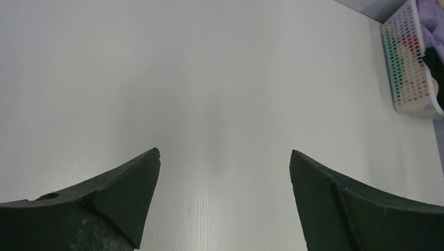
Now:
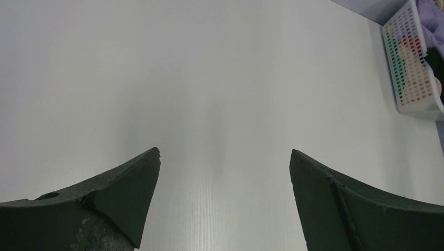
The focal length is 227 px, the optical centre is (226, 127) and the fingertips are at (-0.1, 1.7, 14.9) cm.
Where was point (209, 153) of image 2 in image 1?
[207, 151]
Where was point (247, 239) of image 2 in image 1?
[243, 237]
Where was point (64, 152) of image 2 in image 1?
[64, 150]
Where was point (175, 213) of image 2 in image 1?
[172, 211]
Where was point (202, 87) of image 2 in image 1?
[201, 85]
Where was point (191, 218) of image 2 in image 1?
[189, 216]
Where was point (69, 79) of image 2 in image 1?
[68, 77]
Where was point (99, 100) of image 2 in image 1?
[98, 98]
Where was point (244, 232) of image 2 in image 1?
[240, 230]
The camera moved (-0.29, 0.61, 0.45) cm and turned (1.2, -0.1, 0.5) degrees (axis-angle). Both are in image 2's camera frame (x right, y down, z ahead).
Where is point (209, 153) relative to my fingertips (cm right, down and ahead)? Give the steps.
Same point in image 1: (207, 151)
Lens distortion: small
With the camera's turn undone = (207, 151) rotated by (-1.2, 0.1, -0.5) degrees = (208, 156)
Shift in y = 156 − 153 = 3 px, too small to triangulate
Depth by eye ≈ 35.5 cm
Right of the camera = (x − centre x) × depth ÷ focal length = (209 − 226) × 35.5 ÷ 227 = -2.7 cm
Down from the camera = (y − centre y) × depth ÷ focal length = (153 − 127) × 35.5 ÷ 227 = 4.1 cm
Offset = (right, down, depth) − fingertips = (-2.7, 4.1, 35.5) − (-0.1, 1.7, 14.9) = (-2.6, 2.4, 20.6) cm
Between the fingers? no
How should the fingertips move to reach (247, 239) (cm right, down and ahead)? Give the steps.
Same point in image 1: (243, 237)
Lens distortion: small
With the camera's turn undone = (243, 237) rotated by (-1.2, 0.1, -0.5) degrees = (245, 243)
Shift in y = 243 − 239 = 4 px, too small to triangulate
Depth by eye ≈ 34.9 cm
Right of the camera ≈ 3.3 cm
Down from the camera ≈ 17.4 cm
Offset = (right, down, depth) − fingertips = (3.3, 17.4, 34.9) − (-0.1, 1.7, 14.9) = (3.4, 15.7, 20.0) cm
Between the fingers? no
